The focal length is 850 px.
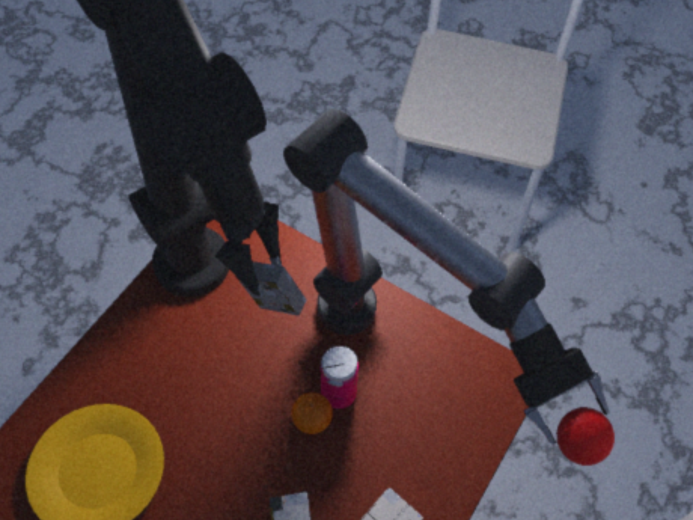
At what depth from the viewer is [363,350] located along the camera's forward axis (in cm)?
149.2

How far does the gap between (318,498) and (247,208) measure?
0.552 metres

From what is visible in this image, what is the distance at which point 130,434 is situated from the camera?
4.600 feet

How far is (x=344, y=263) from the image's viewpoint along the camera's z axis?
52.99 inches

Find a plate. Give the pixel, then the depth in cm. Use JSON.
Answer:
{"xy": [94, 471], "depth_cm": 137.6}

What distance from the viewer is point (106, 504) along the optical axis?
4.429 feet

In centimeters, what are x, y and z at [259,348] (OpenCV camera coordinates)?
(-15.0, 15.5, 149.1)

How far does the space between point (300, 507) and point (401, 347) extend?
0.334 meters

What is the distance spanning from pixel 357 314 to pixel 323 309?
0.201 ft

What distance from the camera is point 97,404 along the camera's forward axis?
1417 mm

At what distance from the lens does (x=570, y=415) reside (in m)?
1.225

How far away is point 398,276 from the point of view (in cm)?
256.9

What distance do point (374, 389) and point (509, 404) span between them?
23.4 cm

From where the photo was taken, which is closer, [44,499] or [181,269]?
[44,499]

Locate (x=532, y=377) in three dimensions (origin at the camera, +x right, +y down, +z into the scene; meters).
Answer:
(0.270, 0.171, 1.219)

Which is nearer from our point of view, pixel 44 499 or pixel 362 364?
pixel 44 499

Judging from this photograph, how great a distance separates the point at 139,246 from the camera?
261.0cm
